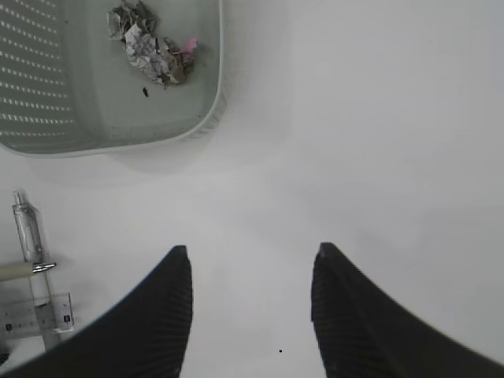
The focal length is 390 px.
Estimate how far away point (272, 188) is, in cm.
31.1
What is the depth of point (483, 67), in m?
0.298
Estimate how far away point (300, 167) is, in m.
0.309
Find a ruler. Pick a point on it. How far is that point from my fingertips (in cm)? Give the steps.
Where the fingertips would meet: pixel (249, 254), depth ≈ 12.1 cm
Ruler: pixel (32, 318), depth ≈ 31.7 cm
Ahead = object depth - fingertip depth = 31.7 - 12.1 = 19.6 cm
Right of the fingertips ≈ -17.9 cm
Down from the fingertips ≈ 9.2 cm
Straight-line distance = sqrt(ahead^2 + right^2 + down^2) = sqrt(19.6^2 + (-17.9)^2 + 9.2^2) = 28.1 cm
